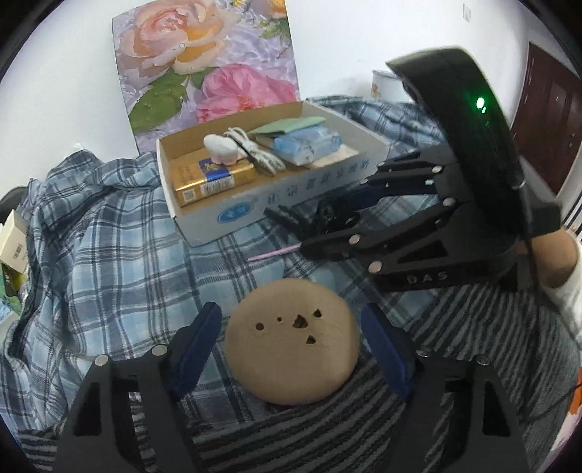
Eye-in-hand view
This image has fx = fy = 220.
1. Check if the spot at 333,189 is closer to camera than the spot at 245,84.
yes
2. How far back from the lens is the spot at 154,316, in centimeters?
14.3 cm
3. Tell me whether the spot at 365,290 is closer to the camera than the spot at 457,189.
no
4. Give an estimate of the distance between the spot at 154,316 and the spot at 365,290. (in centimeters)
16.3 cm
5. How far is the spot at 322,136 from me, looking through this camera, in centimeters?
23.3 cm
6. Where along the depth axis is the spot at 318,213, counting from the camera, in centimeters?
16.9 cm
